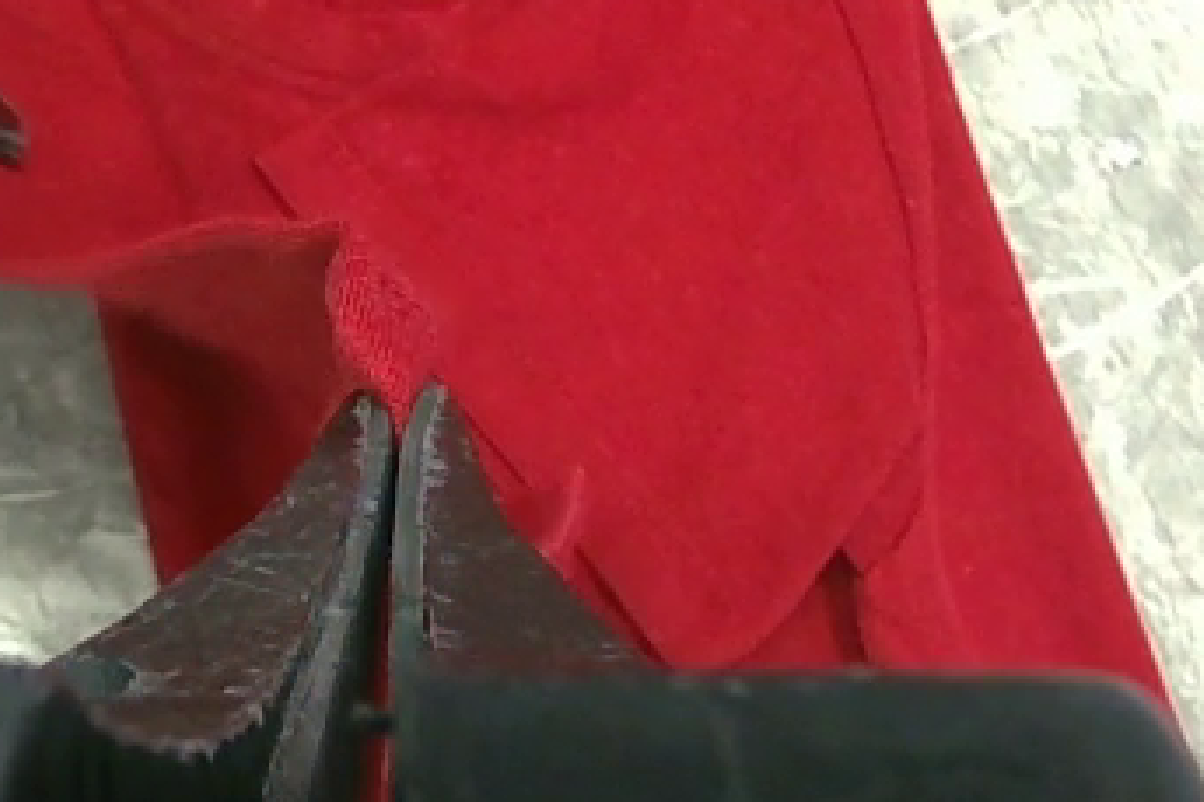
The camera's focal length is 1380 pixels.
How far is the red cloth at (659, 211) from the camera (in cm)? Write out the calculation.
Real size ≈ 25.6 cm
Edge pixels: (116, 379), (959, 120)
Apparent size = √((959 - 116)² + (379 - 120)²) = 882 px
Depth = focal length · real size / apparent size = 1380 · 25.6 / 882 = 40.1 cm
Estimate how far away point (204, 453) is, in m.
0.347
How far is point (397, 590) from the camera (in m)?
0.094
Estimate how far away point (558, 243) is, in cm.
37.9
